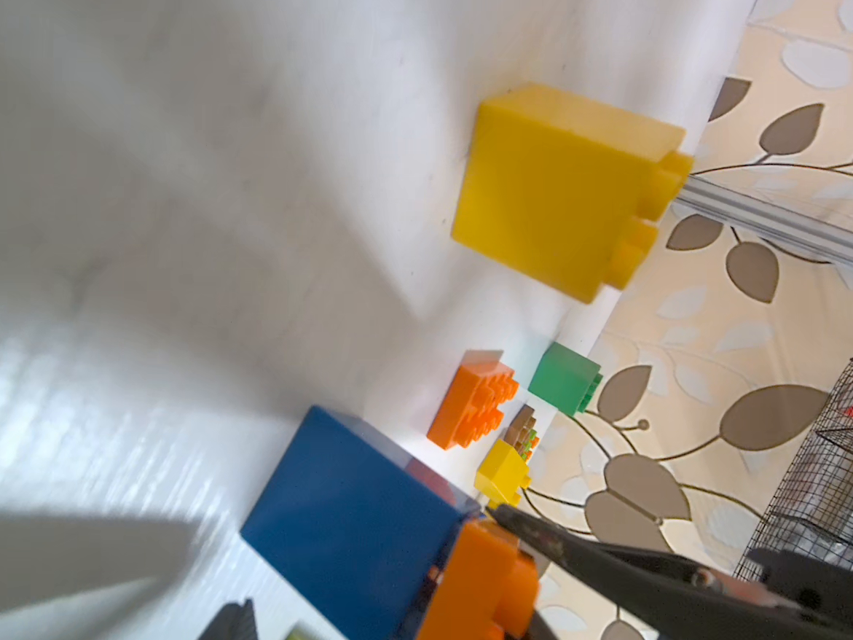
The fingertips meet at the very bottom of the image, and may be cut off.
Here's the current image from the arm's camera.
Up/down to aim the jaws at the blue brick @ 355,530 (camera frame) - Up
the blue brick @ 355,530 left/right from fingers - 0.2 inches to the left
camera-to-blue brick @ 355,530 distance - 3.9 inches
